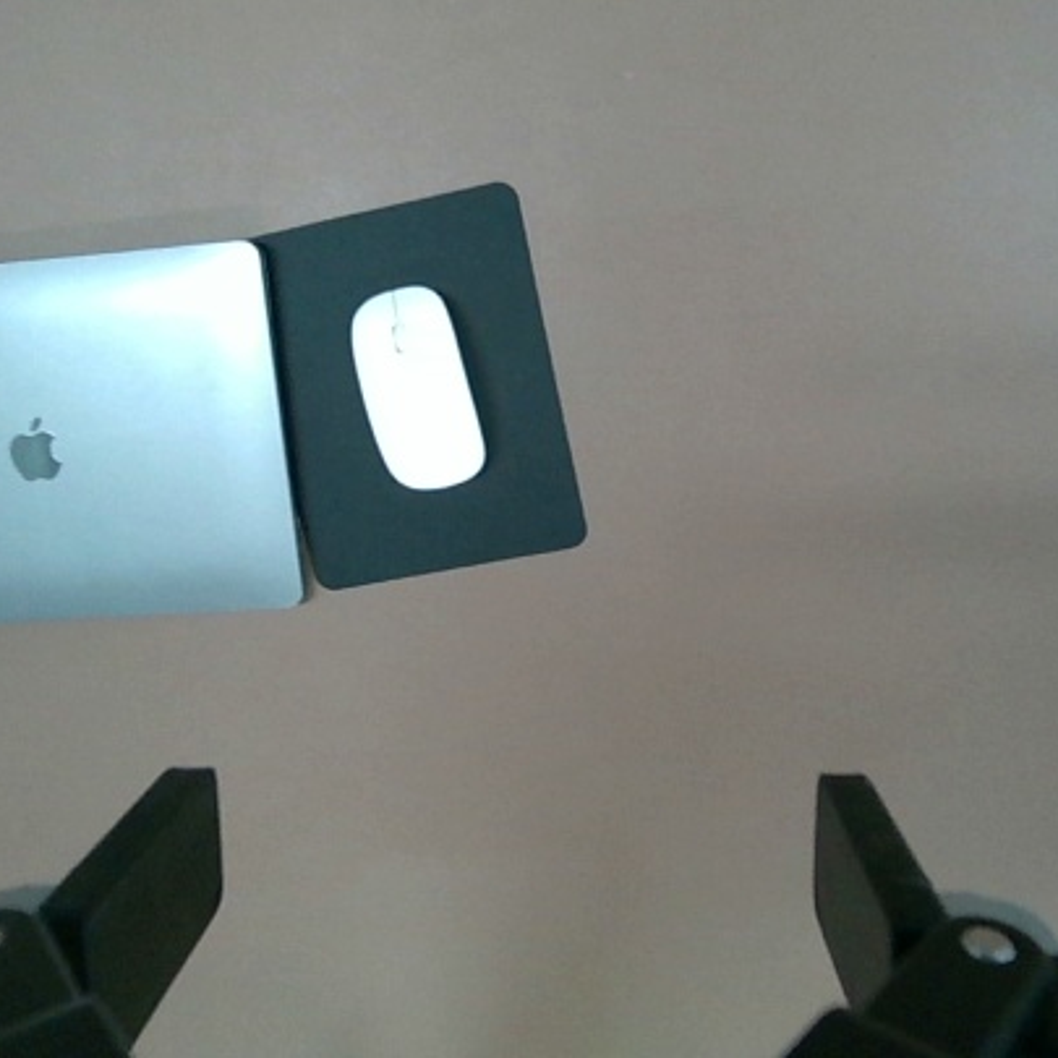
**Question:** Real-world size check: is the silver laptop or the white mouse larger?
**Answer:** The silver laptop

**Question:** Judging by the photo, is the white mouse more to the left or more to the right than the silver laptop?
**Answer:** Right

